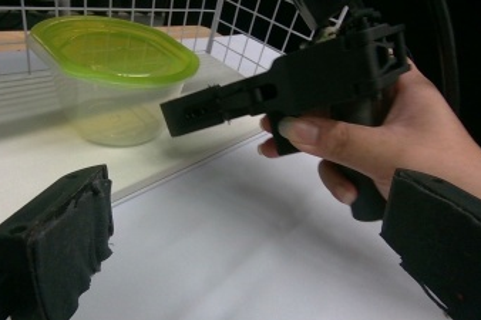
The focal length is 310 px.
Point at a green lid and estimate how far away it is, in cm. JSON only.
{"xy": [107, 50], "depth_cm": 23.6}
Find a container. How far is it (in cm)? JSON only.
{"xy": [103, 86], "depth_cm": 17.9}
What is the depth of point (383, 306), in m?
0.202
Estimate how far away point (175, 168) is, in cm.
23.6
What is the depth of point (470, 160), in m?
0.150
